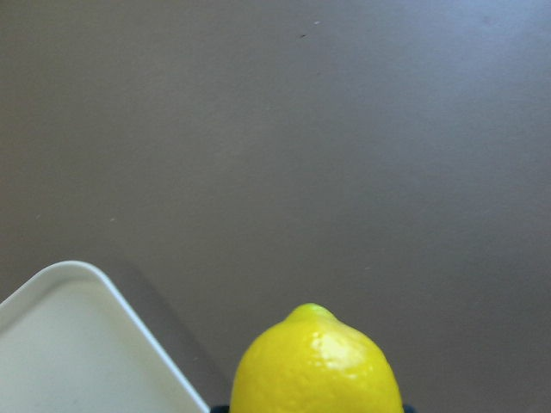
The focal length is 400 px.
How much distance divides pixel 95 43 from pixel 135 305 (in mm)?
220

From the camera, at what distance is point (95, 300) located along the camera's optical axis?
26.5 centimetres

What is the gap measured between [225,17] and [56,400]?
0.996 feet

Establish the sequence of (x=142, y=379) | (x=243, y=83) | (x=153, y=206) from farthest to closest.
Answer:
(x=243, y=83) → (x=153, y=206) → (x=142, y=379)

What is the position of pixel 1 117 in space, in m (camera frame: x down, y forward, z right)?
(-0.070, 0.317, -0.220)

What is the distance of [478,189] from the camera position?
0.266 meters

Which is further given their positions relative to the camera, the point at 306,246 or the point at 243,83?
the point at 243,83

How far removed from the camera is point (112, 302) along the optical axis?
263 millimetres

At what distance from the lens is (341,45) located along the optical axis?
31.0 centimetres

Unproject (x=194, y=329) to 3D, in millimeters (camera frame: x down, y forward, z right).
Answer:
(79, 254, -53)

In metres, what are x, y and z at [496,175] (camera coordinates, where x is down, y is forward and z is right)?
(-0.020, 0.268, 0.148)

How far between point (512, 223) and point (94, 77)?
0.327 metres

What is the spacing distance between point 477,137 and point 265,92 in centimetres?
15.5

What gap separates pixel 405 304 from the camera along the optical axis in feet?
0.814

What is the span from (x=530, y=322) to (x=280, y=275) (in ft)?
0.505

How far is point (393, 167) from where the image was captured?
10.85 inches

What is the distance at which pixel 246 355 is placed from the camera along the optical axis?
5.27 inches

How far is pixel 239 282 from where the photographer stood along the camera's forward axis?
0.855ft

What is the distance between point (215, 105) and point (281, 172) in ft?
0.249

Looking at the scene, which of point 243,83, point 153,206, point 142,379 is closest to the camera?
point 142,379

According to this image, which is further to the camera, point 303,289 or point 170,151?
point 170,151

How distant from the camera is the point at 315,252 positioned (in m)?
0.262
